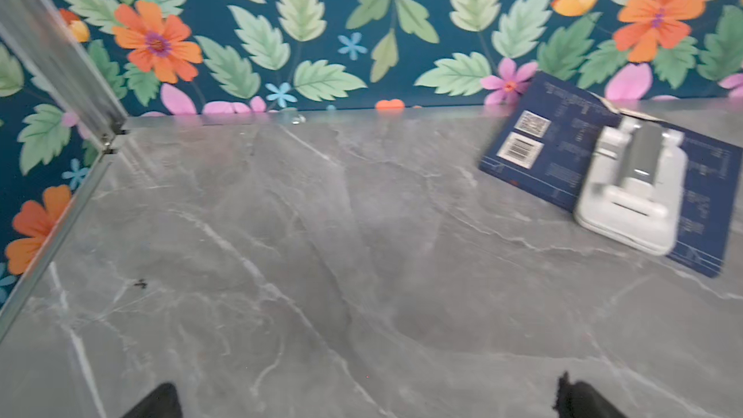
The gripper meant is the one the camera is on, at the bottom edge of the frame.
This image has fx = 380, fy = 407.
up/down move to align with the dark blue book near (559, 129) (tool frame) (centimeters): 3.0 down
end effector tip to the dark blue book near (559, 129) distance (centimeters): 33.4
